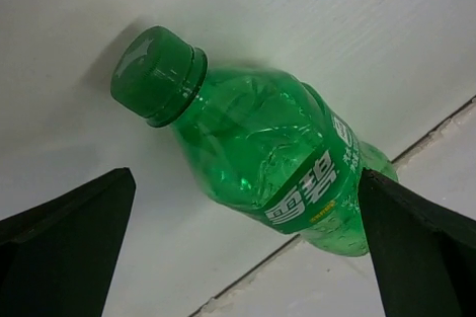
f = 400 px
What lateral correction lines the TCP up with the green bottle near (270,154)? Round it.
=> 1 cm to the right.
